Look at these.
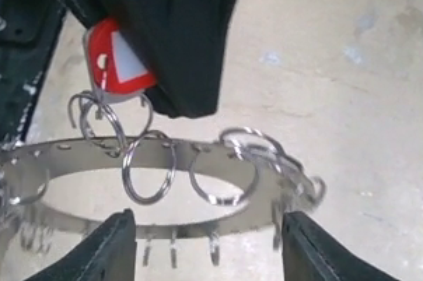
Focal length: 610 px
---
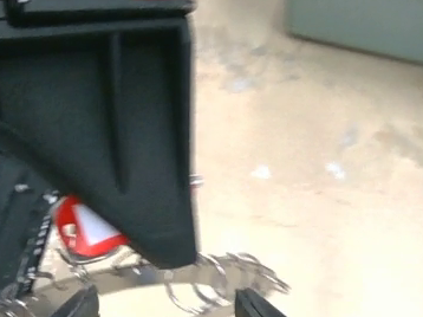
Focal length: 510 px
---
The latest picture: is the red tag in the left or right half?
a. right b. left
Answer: b
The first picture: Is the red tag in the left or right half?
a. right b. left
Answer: b
